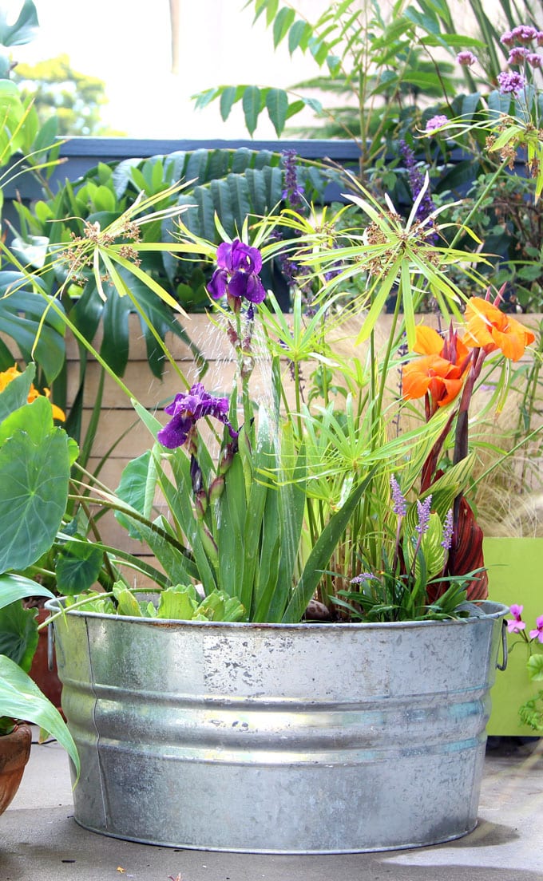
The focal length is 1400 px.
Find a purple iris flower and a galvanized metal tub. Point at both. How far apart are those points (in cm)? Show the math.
Purple iris flower: pixel (192, 414), depth ≈ 185.3 cm
Galvanized metal tub: pixel (277, 730), depth ≈ 173.5 cm
Gap across the image ≈ 40.9 cm
Depth gap = 185.3 - 173.5 = 11.8 cm
Distance = sqrt(gap across the image^2 + depth gap^2) = sqrt(40.9^2 + 11.8^2) = 42.6 cm
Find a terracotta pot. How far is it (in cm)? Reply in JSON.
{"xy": [42, 666], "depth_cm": 270.8}
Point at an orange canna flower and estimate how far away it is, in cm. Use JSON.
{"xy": [435, 366], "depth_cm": 190.3}
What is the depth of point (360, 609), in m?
1.977
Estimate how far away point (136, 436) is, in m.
3.375
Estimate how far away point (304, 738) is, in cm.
173.5
